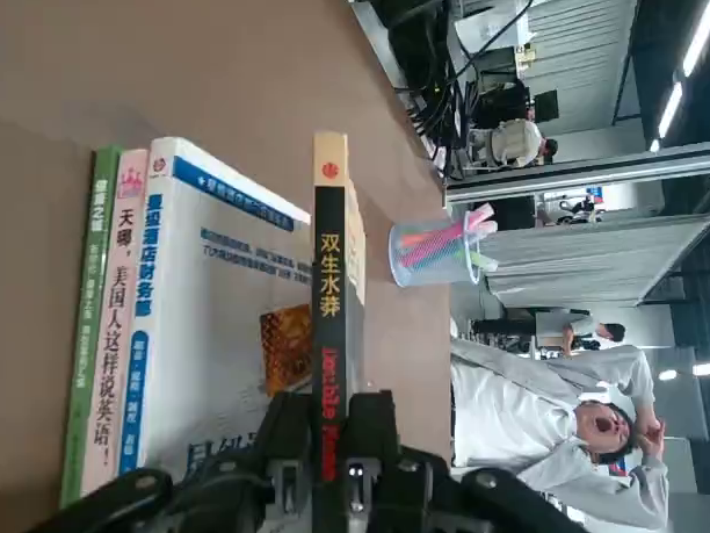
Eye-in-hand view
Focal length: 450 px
(1) What's the camera's distance to the surface at x=647, y=191? Roughly is fine.
Solution: 544 cm
(2) Find the distance between the surface at x=30, y=436 and the camera. Roughly is fine.
Solution: 17 cm
(3) How far away does the surface at x=48, y=224 sit from the point where this was shot? Roughly is fine.
Solution: 18 cm
(4) At what distance from the camera does the surface at x=528, y=335 appear? Roughly is fine.
Solution: 508 cm
(5) depth of the surface at x=579, y=40
Roughly is fine.
Solution: 541 cm
(6) Is it the surface at x=259, y=422 or the surface at x=560, y=487 that's closer to the camera?
Solution: the surface at x=259, y=422
(7) Using depth, how far is the surface at x=647, y=191 from the surface at x=528, y=335? Roughly is fine.
Solution: 239 cm
(8) I'd like to know the distance between the surface at x=48, y=224 and the surface at x=259, y=422. Roughly is fine.
Solution: 13 cm
